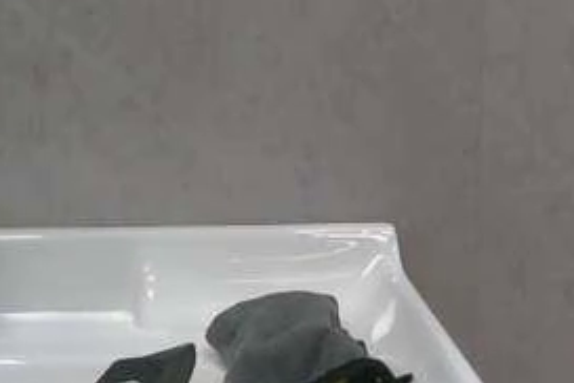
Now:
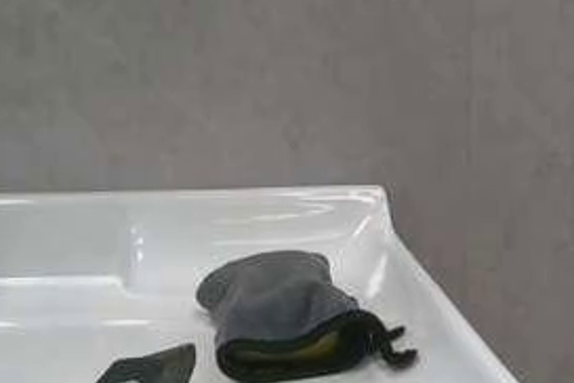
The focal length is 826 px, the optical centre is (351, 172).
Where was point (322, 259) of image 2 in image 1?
[332, 300]
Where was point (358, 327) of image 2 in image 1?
[366, 374]
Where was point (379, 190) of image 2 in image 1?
[389, 228]
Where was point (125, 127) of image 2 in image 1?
[137, 163]
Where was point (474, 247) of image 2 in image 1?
[483, 284]
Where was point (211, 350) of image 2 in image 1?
out of view
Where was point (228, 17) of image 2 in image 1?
[241, 55]
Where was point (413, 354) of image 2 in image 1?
out of view
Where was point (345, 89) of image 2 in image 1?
[357, 127]
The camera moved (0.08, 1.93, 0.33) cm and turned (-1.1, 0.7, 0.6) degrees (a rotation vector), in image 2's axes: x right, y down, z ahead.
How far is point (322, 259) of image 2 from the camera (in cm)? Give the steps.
Match in image 1: (332, 300)
Lens distortion: small
With the camera's turn undone = (332, 300) rotated by (1.1, -0.7, -0.6) degrees = (323, 284)
Shift in y = 284 - 259 = 25 px
Pixels from centre = 284 - 172 = 112 px
Depth = (focal length * move down - pixels from centre * move ahead) / shift = (826 * 1.93 - 112 * 0.33) / 25 = (1594.18 - 36.96) / 25 = 1557.22 / 25 = 62.3 cm
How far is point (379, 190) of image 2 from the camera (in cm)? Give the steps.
Match in image 1: (389, 228)
Lens distortion: small
With the camera's turn undone = (389, 228) rotated by (1.1, -0.7, -0.6) degrees = (379, 212)
Shift in y = 212 - 190 = 22 px
Pixels from centre = 212 - 172 = 40 px
Depth = (focal length * move down - pixels from centre * move ahead) / shift = (826 * 1.93 - 40 * 0.33) / 22 = (1594.18 - 13.2) / 22 = 1580.98 / 22 = 71.9 cm
